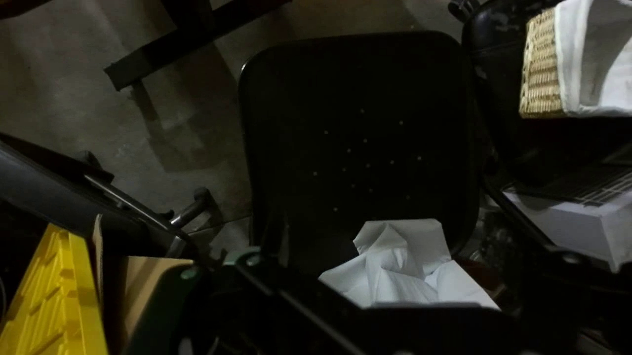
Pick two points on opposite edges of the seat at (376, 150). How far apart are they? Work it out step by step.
Real size ≈ 39.3 cm
Edge pixels: (248, 163), (477, 141)
Size in pixels = √((477 − 248)² + (163 − 141)²) = 230 px
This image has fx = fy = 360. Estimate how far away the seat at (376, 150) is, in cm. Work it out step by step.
Distance from the camera = focal length × real size ÷ size in pixels = 360 × 39.3 ÷ 230 = 61.5 cm
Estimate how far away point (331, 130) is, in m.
0.591
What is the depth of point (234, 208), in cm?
132.0
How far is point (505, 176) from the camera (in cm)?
142.7
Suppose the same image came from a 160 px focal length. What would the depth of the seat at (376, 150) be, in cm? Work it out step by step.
Distance from the camera = focal length × real size ÷ size in pixels = 160 × 39.3 ÷ 230 = 27.3 cm
